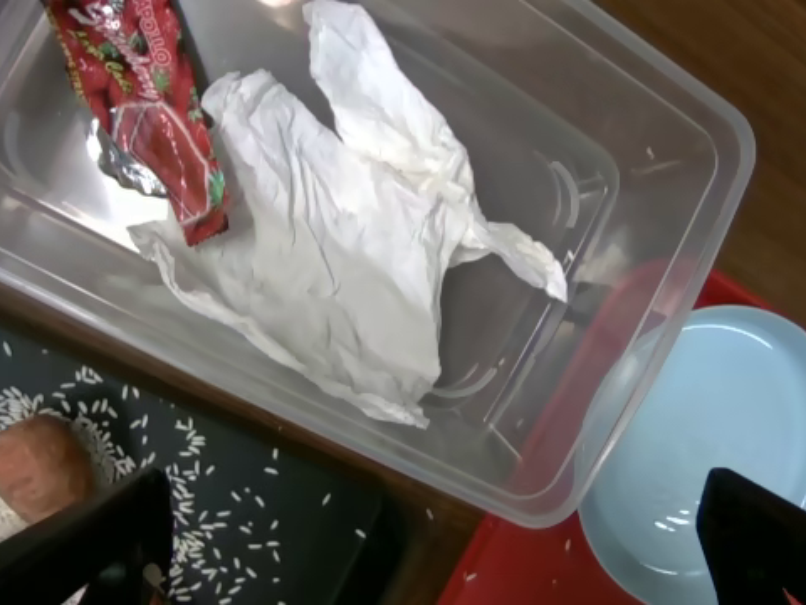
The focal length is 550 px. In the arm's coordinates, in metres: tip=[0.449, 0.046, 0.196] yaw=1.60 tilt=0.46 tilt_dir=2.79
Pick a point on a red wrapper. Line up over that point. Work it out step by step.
Red wrapper: at (120, 34)
Spot straight below the gripper: (375, 369)
Error right in the picture: about -0.119 m
Error up in the picture: about 0.154 m
Picture right, in the arm's axes = (cos(yaw), sin(yaw)) = (cos(1.60), sin(1.60)) = (-0.029, 1.000)
Picture up, in the arm's axes = (-sin(yaw), cos(yaw)) = (-1.000, -0.029)
Move = error right * picture right + error up * picture up = -0.119 * (-0.029, 1.000) + 0.154 * (-1.000, -0.029) = (-0.151, -0.123) m
New position = tip + move = (0.449, 0.046) + (-0.151, -0.123) = (0.298, -0.077) m
Length of the move = sqrt((-0.151)^2 + (-0.123)^2) = 0.195 m
Lined up before moving (within 0.02 m)? 0.195 >= 0.02, so no
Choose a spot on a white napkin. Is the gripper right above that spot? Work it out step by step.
White napkin: at (316, 278)
Spot straight below the gripper: (375, 369)
Error right in the picture: about -0.028 m
Error up in the picture: about 0.041 m
Picture right, in the arm's axes = (cos(yaw), sin(yaw)) = (cos(1.60), sin(1.60)) = (-0.029, 1.000)
Picture up, in the arm's axes = (-sin(yaw), cos(yaw)) = (-1.000, -0.029)
Move = error right * picture right + error up * picture up = -0.028 * (-0.029, 1.000) + 0.041 * (-1.000, -0.029) = (-0.040, -0.029) m
New position = tip + move = (0.449, 0.046) + (-0.040, -0.029) = (0.409, 0.017) m
Length of the move = sqrt((-0.040)^2 + (-0.029)^2) = 0.049 m
Lined up (within 0.02 m)? 0.049 >= 0.02, so no
